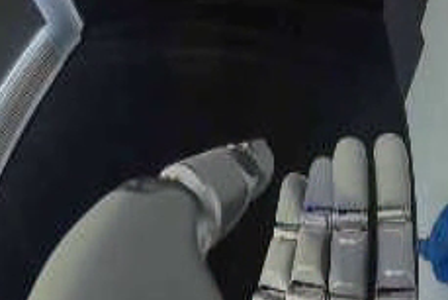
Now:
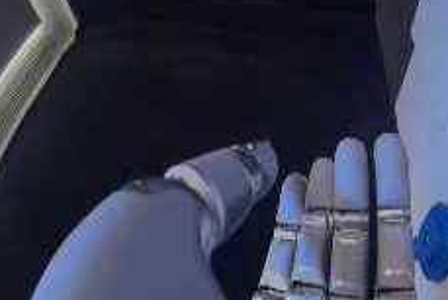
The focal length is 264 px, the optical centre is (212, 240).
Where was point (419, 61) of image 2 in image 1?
[431, 60]
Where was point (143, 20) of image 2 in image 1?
[148, 19]
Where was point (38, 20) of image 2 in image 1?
[43, 21]
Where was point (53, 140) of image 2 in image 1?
[60, 140]
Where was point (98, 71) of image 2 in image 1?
[104, 71]
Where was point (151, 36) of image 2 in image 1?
[157, 35]
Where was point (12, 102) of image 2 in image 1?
[18, 103]
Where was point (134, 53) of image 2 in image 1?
[139, 53]
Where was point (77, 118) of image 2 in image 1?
[83, 118]
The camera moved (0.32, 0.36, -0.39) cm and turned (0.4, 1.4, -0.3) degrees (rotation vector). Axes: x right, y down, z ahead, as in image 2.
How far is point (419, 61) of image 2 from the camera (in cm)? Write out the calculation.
In image 1: (431, 60)
Lens distortion: too large to triangulate
Depth ≈ 23.5 cm
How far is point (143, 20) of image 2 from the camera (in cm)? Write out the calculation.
In image 1: (148, 19)
Lens distortion: too large to triangulate
Depth ≈ 117.1 cm
